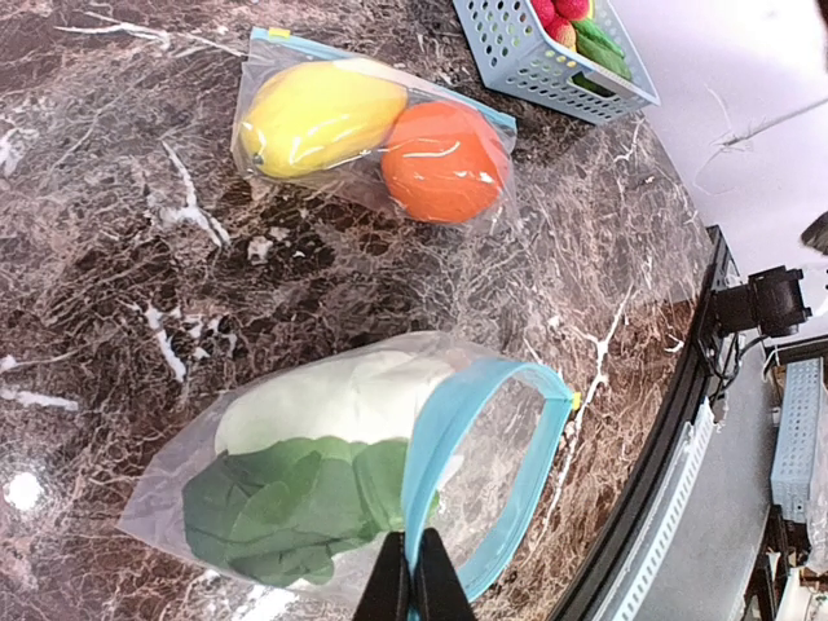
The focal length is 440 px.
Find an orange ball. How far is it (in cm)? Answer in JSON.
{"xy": [444, 161], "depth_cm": 22.3}
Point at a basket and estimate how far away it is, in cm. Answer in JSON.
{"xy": [524, 65], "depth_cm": 31.8}
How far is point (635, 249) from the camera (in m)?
0.432
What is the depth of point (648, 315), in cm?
41.9
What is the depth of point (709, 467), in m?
0.445
